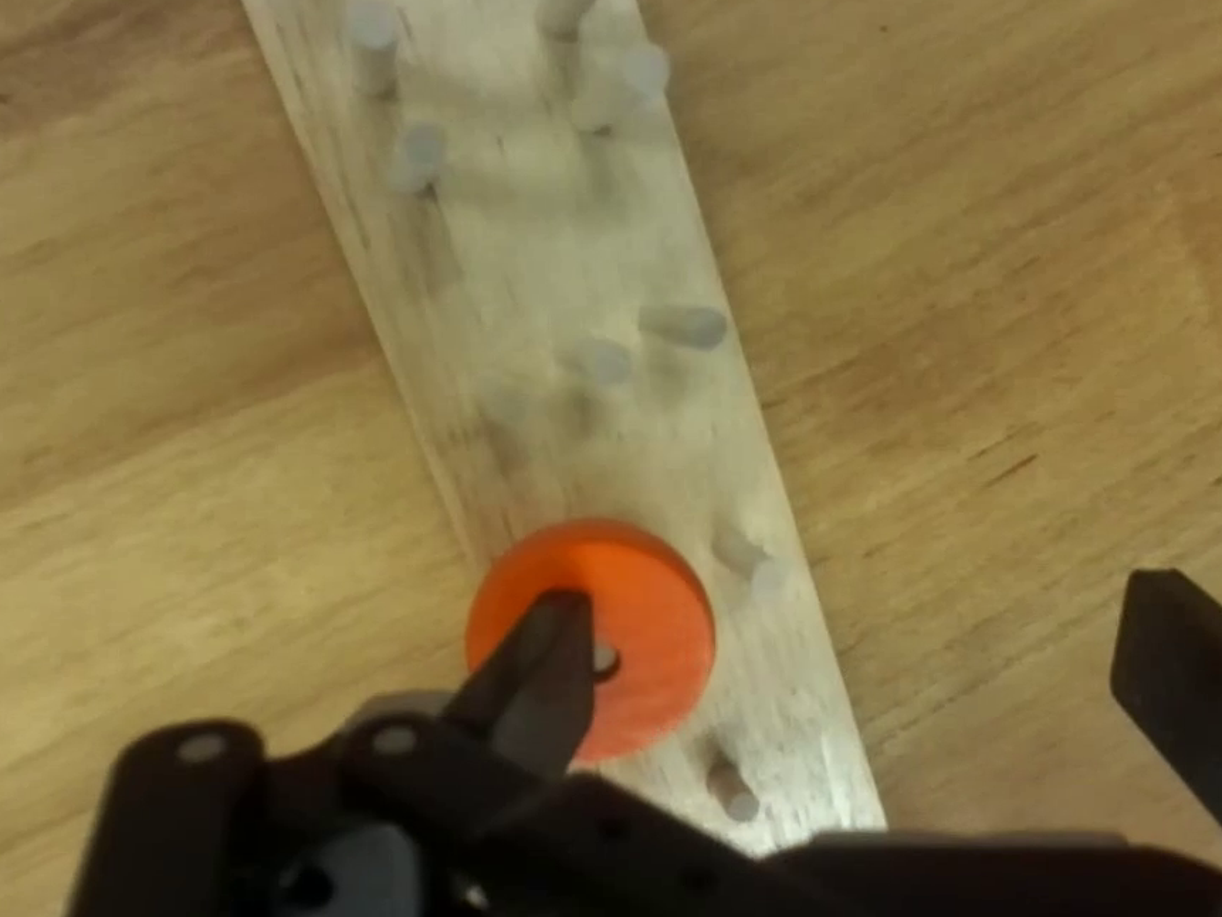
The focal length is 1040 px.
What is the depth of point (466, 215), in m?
0.16
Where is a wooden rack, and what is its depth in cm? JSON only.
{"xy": [528, 278], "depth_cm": 16.2}
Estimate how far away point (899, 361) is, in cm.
18.9
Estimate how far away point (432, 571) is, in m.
0.18
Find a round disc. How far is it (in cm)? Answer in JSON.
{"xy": [654, 677], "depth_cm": 16.3}
